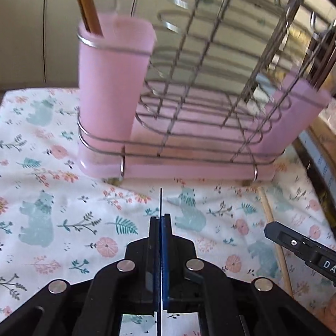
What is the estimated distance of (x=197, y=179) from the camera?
28.4 cm

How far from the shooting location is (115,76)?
0.149 meters

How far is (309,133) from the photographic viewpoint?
0.440 m

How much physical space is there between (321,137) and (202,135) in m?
0.351

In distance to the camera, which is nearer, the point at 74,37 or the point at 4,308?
the point at 4,308

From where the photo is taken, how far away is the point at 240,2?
29.83 inches

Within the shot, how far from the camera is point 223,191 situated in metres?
0.278

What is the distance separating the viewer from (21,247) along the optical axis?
6.63 inches

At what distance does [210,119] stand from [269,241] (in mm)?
183

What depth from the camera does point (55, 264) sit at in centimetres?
17.3

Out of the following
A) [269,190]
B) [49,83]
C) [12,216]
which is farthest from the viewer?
[49,83]

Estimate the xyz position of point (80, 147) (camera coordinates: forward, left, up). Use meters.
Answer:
(0.224, 0.095, 0.022)

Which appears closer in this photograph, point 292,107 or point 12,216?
point 12,216

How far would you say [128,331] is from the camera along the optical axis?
154mm

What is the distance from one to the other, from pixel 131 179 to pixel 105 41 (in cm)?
16.2

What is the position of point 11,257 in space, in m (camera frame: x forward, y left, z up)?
(0.158, 0.147, -0.087)

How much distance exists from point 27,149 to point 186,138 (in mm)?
198
